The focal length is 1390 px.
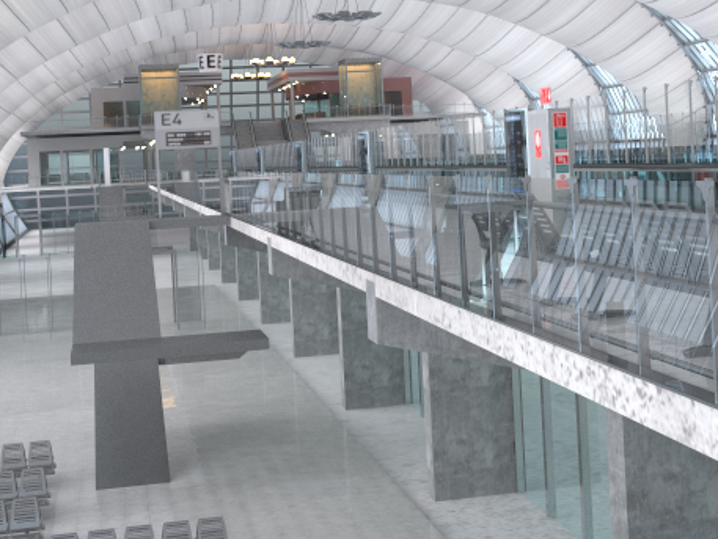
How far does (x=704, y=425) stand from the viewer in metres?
6.64

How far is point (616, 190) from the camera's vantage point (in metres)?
7.54

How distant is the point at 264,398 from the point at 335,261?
20190mm

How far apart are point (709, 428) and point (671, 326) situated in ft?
1.89

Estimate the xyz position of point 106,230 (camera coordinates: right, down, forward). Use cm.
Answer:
(-576, -93, 3251)

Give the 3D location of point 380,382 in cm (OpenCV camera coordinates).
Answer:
(58, 284, 3569)

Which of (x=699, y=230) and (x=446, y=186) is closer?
(x=699, y=230)

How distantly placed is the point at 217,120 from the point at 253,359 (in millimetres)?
12345

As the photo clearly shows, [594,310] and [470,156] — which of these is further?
[470,156]

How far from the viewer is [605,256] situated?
25.6ft

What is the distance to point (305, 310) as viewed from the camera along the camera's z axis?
45.4 metres

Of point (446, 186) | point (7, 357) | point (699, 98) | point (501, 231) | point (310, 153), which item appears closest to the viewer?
point (501, 231)

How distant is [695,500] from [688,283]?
9846 mm

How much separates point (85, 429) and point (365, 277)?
2045 cm

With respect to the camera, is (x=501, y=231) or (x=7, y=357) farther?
(x=7, y=357)

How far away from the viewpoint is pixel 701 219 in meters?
6.45

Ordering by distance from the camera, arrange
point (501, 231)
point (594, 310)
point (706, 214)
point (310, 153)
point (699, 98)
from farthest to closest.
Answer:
point (310, 153) → point (699, 98) → point (501, 231) → point (594, 310) → point (706, 214)

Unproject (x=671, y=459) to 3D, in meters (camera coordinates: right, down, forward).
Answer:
(3.55, 2.15, 15.82)

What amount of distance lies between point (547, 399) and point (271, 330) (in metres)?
29.8

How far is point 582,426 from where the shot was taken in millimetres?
22054

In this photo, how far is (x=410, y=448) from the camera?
3049cm

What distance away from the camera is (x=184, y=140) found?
1353 inches

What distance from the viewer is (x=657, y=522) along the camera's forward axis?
15.8m
